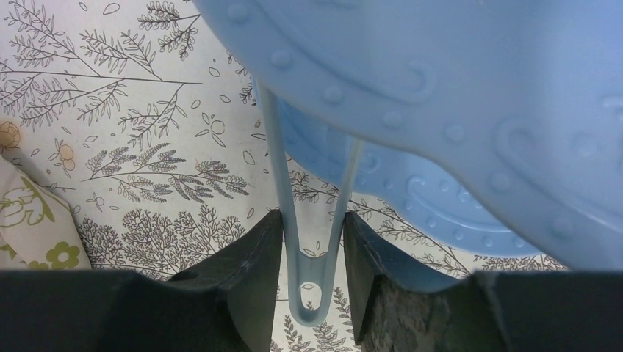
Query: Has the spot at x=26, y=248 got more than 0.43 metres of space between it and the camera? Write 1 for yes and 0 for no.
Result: 0
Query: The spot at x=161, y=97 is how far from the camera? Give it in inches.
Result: 7.0 inches.
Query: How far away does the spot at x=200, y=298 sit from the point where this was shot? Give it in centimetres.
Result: 4.5 centimetres.
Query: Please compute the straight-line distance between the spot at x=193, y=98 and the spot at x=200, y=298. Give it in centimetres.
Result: 15.3 centimetres.
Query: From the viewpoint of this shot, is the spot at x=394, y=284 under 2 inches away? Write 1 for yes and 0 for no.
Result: 0
